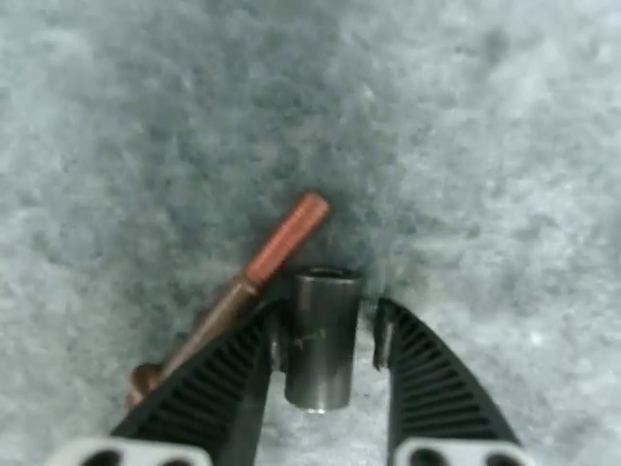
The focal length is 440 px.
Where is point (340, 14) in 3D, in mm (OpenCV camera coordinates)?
(5, -61, 122)

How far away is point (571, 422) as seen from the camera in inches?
5.40

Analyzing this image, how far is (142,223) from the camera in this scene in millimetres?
132

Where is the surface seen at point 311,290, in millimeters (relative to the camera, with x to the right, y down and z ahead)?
(-3, 15, 112)

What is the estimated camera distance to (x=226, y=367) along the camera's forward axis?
3.93 inches

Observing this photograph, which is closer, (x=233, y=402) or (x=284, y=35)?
(x=233, y=402)

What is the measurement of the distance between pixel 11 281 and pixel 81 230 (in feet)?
0.095

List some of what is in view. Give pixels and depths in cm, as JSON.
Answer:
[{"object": "sleeve", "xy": [320, 343], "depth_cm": 11.4}]

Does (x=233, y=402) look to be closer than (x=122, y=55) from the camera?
Yes

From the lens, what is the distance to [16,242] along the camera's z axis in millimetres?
135

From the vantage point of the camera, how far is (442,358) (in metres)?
0.100

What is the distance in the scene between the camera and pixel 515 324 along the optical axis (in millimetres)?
133

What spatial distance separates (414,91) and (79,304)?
12.0 cm

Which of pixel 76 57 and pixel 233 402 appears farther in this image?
pixel 76 57

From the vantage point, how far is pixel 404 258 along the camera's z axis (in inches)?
5.15

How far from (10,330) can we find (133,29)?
101 mm

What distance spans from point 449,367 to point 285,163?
7.0 centimetres

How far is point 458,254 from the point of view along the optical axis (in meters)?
0.130
